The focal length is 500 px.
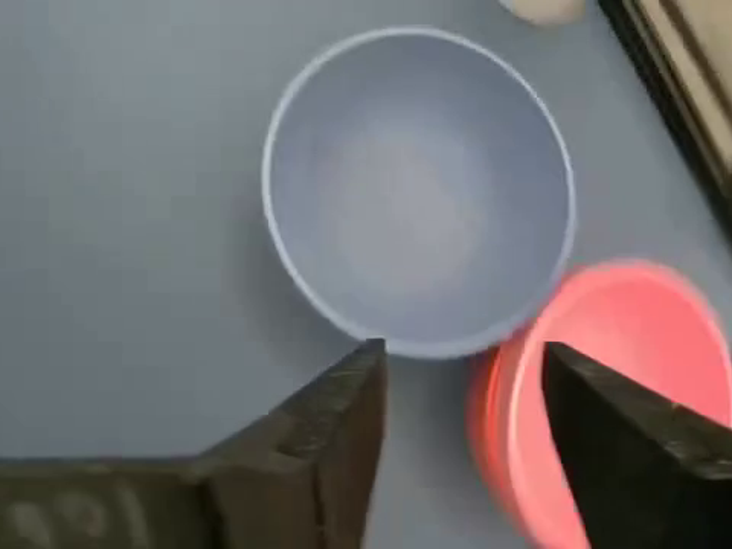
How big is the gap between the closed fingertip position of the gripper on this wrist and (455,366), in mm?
209

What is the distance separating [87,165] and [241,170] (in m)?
0.08

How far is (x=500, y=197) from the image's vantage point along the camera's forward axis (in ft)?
0.93

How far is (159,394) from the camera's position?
269 millimetres

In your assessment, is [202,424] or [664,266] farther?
[664,266]

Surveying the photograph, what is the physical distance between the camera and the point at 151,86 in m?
0.29

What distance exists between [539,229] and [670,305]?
3.57 inches

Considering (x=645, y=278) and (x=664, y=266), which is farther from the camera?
(x=664, y=266)

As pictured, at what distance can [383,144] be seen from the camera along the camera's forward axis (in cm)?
30.2

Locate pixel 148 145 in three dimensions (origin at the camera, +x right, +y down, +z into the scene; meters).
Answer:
(-0.119, -0.071, 0.286)

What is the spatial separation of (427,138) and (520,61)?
0.12m

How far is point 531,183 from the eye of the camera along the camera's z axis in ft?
0.88

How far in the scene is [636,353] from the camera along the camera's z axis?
27.1 centimetres

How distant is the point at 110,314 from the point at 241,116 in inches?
5.21

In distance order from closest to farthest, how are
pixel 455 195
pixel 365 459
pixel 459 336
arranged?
pixel 365 459 → pixel 459 336 → pixel 455 195

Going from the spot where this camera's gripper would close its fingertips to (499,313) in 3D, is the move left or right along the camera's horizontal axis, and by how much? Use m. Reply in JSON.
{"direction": "right", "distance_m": 0.045}

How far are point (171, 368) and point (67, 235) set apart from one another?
8.6 cm

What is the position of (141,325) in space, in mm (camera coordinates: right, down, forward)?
(-117, 27, 272)

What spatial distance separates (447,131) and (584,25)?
184 millimetres

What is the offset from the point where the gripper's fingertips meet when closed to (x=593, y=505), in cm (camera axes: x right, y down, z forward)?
(1.5, 1.9, -3.1)

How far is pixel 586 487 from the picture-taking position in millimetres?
79

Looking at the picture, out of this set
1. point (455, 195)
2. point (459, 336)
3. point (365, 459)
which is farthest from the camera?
point (455, 195)

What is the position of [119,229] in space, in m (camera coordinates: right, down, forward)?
(-0.129, -0.024, 0.275)

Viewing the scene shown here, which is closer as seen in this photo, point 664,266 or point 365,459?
point 365,459

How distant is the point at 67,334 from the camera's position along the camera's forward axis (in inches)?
10.41

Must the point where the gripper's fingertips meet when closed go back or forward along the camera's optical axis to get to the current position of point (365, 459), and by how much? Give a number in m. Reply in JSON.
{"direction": "back", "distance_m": 0.023}

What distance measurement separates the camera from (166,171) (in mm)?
286
